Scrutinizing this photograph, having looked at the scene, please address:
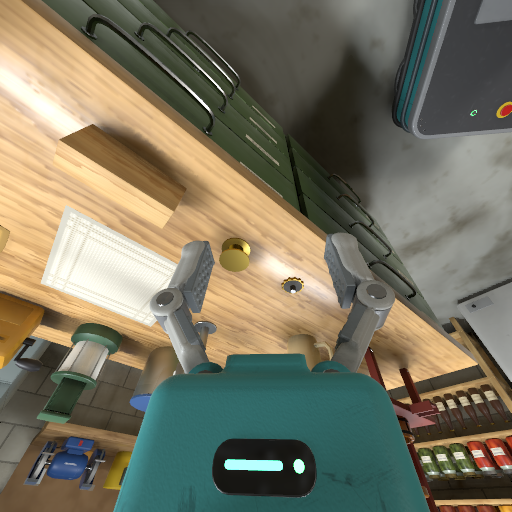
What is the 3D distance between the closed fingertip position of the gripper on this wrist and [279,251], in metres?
0.331

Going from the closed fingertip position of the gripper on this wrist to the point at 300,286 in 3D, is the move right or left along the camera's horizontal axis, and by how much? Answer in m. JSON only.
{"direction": "right", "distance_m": 0.088}

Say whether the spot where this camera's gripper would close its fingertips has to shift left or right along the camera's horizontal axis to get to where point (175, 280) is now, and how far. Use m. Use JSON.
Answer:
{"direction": "left", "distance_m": 0.040}

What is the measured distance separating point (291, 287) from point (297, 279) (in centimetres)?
2.1

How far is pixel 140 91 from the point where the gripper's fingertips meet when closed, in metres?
0.305

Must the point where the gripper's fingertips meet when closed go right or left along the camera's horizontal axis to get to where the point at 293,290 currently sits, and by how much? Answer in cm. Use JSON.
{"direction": "right", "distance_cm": 7.1}

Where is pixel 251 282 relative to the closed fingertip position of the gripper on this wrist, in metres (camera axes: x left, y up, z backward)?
(0.015, -0.057, -0.389)

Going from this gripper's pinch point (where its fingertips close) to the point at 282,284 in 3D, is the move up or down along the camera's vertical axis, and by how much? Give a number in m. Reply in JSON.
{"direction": "down", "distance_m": 0.061}

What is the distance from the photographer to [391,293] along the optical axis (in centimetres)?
8.5

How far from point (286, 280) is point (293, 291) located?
2.7 cm

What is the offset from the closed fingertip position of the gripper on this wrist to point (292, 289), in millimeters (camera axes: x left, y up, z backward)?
(-69, -70, -371)

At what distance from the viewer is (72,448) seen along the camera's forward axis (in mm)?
1446

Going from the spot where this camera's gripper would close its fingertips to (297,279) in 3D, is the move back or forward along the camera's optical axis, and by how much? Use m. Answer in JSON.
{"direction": "forward", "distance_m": 0.373}

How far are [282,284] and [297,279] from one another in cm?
3.3

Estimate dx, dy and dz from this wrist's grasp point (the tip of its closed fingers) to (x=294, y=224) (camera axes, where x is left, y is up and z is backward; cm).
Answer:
(-6.0, 5.3, -28.7)

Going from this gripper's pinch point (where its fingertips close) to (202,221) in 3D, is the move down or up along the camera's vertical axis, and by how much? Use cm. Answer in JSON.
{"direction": "up", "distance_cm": 5.8}

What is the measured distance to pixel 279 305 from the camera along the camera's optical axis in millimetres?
559

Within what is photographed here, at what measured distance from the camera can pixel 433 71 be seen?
74.1 cm

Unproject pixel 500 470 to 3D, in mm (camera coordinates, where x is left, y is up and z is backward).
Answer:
(-1606, -1409, -1566)

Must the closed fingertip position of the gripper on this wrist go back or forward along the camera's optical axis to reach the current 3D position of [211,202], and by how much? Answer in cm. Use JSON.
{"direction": "forward", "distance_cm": 26.4}
